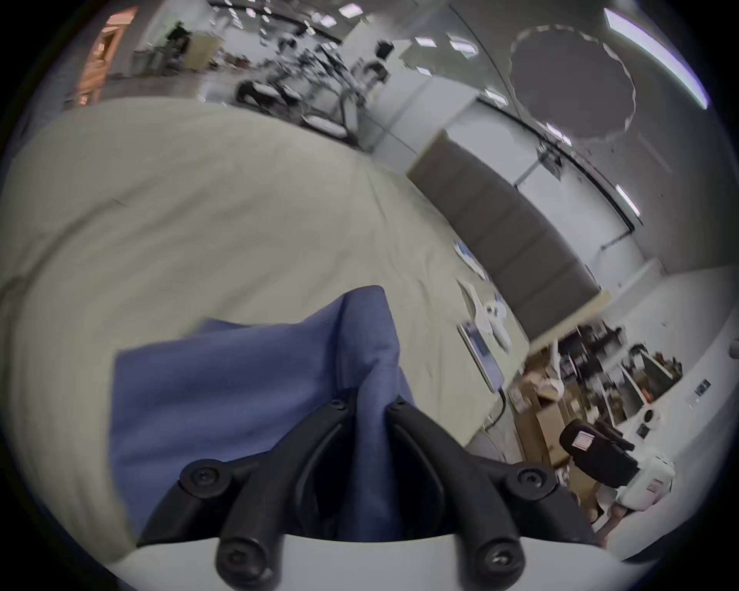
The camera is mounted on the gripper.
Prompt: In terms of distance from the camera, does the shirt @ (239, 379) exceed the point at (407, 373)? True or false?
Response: False.

